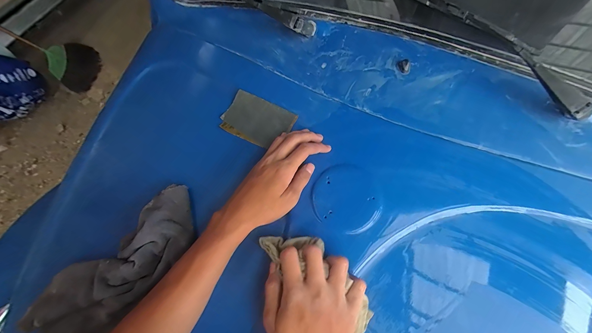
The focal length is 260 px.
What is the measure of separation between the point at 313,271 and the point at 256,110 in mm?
256

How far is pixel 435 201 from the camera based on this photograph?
34.4cm

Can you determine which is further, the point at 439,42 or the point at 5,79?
the point at 5,79

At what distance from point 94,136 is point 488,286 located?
0.672 meters

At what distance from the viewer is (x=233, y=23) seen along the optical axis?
485 mm

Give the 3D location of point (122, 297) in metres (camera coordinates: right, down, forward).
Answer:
(-0.232, 0.175, 0.351)

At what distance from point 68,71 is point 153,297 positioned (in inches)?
65.69

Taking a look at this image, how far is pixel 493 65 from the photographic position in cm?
38.9

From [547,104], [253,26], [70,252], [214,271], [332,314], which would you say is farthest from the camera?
[70,252]

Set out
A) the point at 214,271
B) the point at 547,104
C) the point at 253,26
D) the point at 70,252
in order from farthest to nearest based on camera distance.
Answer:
the point at 70,252
the point at 253,26
the point at 547,104
the point at 214,271

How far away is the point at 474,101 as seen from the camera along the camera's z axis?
37.3cm

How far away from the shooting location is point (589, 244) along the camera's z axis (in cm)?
32.4

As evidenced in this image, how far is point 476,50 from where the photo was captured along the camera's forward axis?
15.54 inches

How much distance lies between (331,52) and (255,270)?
0.352 metres

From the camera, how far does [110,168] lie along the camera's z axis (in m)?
0.546

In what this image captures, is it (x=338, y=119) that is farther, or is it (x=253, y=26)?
(x=253, y=26)

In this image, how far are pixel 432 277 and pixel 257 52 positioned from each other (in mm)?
432

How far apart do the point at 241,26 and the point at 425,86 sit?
0.330 meters

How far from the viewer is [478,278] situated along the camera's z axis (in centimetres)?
32.1

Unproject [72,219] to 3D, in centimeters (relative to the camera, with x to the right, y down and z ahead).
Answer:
(-45.4, 10.7, 53.2)

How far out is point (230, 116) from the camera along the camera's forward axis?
43.4cm

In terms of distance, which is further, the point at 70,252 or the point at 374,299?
the point at 70,252

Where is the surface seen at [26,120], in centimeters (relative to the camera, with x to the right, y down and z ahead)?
(-153.8, -26.1, 149.4)
